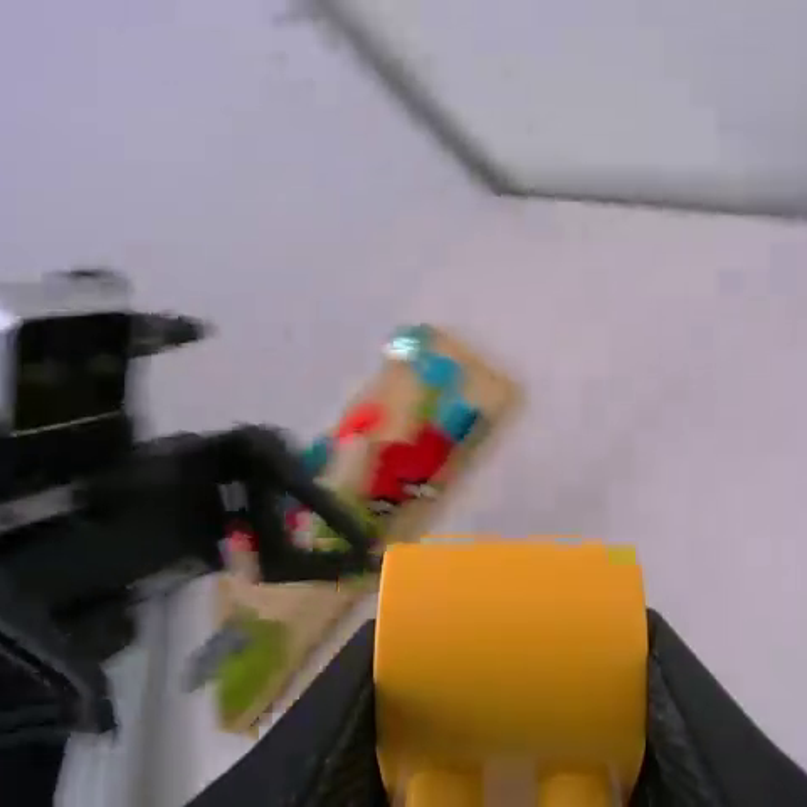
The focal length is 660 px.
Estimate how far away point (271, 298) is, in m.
0.819
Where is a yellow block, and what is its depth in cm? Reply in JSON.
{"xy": [510, 643], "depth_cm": 8.2}
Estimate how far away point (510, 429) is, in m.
0.461
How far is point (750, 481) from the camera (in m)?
0.306
